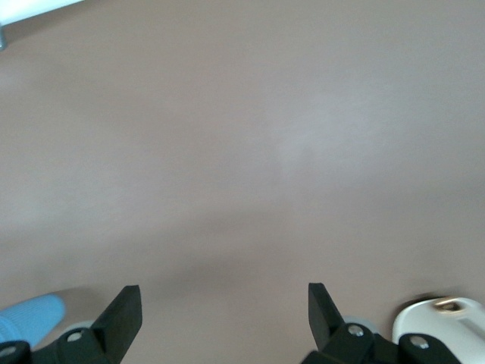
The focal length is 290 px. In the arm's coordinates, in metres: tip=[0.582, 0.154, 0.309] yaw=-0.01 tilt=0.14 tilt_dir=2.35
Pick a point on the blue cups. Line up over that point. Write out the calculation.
Blue cups: at (29, 319)
Going straight down, the gripper lands at: (256, 216)
Error right in the image ≈ -0.339 m
Error up in the image ≈ -0.146 m
Image right, in the arm's axes = (cos(yaw), sin(yaw)) = (cos(-0.01), sin(-0.01)) = (1.000, -0.010)
Image up, in the arm's axes = (-sin(yaw), cos(yaw)) = (0.010, 1.000)
Move = error right * image right + error up * image up = -0.339 * (1.000, -0.010) + (-0.146) * (0.010, 1.000) = (-0.340, -0.143) m
New position = tip + move = (0.582, 0.154) + (-0.340, -0.143) = (0.242, 0.011) m
Distance to move = sqrt((-0.340)^2 + (-0.143)^2) = 0.369 m
Lined up before the move (within 0.02 m)? 0.369 >= 0.02, so no
